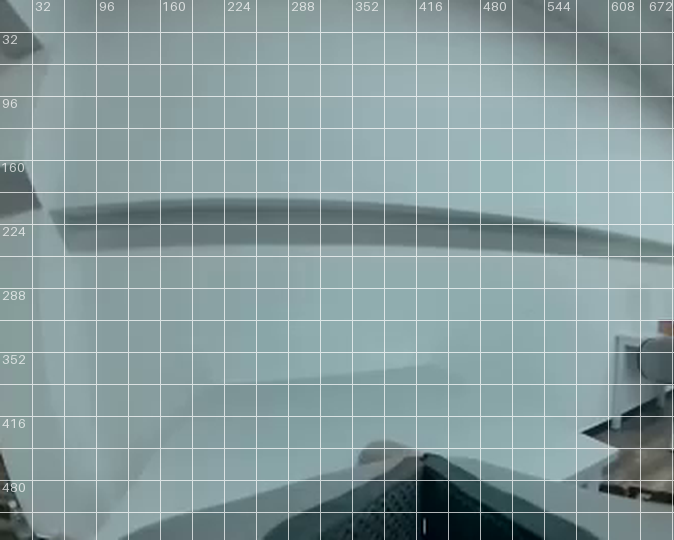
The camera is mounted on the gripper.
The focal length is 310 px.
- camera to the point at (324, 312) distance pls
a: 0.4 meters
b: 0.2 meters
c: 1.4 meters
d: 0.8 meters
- c
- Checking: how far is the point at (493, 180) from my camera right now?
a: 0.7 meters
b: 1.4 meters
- b
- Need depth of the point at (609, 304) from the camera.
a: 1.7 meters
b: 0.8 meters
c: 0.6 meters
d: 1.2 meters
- a
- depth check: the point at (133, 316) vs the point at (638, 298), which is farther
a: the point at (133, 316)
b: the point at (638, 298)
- b
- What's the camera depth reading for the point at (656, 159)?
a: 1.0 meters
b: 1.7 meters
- b
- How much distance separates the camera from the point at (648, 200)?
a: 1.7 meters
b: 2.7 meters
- a
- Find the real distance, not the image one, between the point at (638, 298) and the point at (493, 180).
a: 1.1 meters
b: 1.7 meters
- b
